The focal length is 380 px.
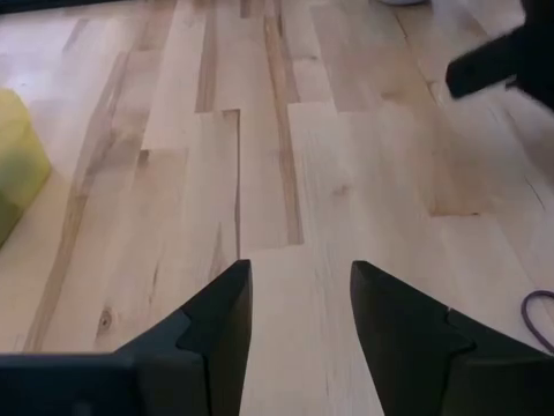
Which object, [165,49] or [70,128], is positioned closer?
[70,128]

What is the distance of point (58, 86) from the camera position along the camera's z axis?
397 mm

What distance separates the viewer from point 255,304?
0.23 metres

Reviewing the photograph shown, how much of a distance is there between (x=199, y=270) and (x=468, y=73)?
0.718 feet

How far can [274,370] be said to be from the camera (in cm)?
20.2

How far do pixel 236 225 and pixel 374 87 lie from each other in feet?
0.64

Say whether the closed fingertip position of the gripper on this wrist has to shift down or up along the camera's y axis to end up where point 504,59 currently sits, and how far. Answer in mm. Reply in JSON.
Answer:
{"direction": "up", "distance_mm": 112}

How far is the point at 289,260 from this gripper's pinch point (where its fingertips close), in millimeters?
135

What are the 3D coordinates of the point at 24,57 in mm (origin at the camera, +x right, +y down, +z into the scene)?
(-305, -182, 443)

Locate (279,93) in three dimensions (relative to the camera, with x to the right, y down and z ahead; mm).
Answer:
(3, -110, 359)

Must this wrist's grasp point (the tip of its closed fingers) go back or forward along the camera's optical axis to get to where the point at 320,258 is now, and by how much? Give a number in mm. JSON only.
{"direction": "forward", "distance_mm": 134}

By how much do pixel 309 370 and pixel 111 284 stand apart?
0.452 feet

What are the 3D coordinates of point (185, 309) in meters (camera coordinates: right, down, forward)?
(-0.018, 0.020, 0.074)

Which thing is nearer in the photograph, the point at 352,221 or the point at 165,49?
the point at 352,221

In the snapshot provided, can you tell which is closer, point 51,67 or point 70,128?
point 70,128

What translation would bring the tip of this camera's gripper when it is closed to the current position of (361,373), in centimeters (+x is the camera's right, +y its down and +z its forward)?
(3.7, 6.8, 8.8)

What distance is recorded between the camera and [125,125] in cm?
34.5

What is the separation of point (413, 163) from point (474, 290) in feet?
0.35

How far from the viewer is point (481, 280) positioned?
0.743ft

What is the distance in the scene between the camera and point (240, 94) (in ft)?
1.19

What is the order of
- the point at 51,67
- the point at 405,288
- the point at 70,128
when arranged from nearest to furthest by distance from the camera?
the point at 405,288
the point at 70,128
the point at 51,67

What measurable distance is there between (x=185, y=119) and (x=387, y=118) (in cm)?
18.1

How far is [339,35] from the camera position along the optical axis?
0.42 m

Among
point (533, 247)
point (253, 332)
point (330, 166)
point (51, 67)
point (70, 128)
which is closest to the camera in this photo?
point (253, 332)

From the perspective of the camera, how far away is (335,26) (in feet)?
1.42

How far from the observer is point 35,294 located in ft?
0.79
